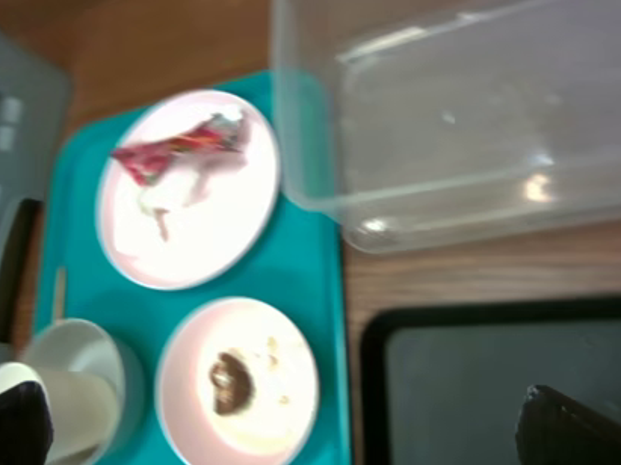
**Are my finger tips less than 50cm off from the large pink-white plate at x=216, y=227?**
Yes.

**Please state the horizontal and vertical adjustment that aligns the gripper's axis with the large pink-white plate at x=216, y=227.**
5.8cm left, 10.1cm down.

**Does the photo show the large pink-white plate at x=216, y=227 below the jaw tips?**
No.

